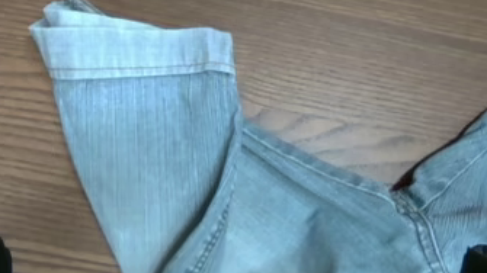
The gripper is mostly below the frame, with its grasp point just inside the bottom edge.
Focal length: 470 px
How far must I translate sideways so my jaws align with the denim shorts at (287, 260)?
3.4cm to the right
How far is the denim shorts beyond where the jaws currently end, along the gripper axis?
17.5cm
